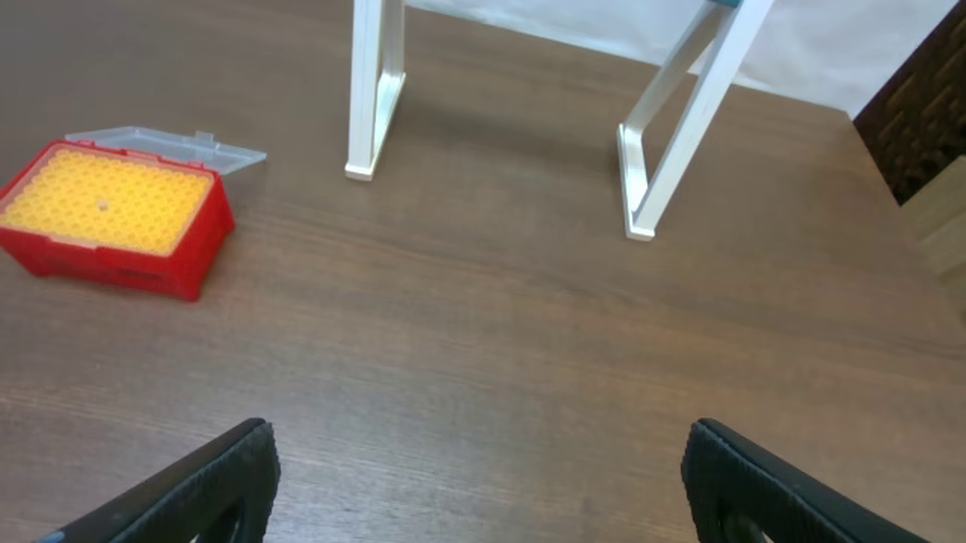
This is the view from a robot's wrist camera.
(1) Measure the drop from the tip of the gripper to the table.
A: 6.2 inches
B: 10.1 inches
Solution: B
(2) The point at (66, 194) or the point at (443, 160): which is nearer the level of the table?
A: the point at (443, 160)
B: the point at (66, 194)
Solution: A
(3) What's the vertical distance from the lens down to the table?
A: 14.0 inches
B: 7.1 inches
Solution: A
